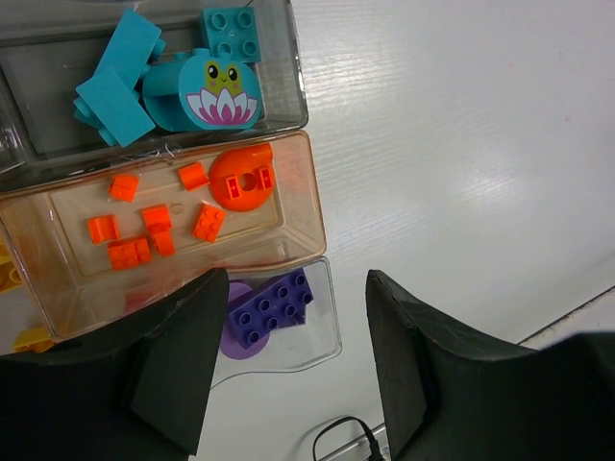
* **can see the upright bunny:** No
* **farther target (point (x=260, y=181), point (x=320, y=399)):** Point (x=320, y=399)
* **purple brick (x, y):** (x=269, y=307)
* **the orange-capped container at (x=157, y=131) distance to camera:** No orange-capped container in this image
